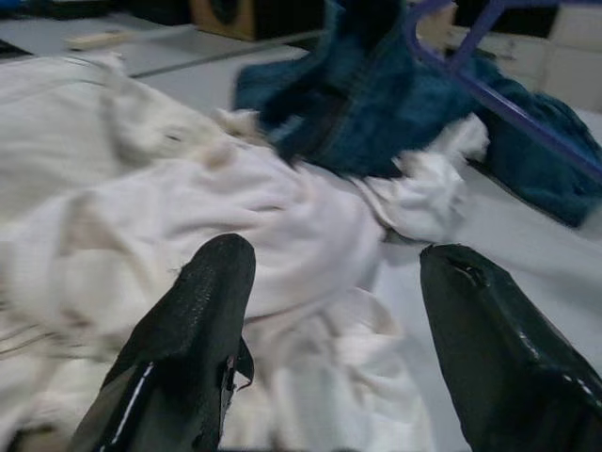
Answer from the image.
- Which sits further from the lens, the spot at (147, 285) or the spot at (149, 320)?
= spot at (147, 285)
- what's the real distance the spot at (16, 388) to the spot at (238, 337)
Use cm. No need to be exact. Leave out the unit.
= 11
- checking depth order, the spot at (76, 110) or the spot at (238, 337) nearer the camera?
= spot at (238, 337)
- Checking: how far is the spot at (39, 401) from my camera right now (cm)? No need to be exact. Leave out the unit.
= 14
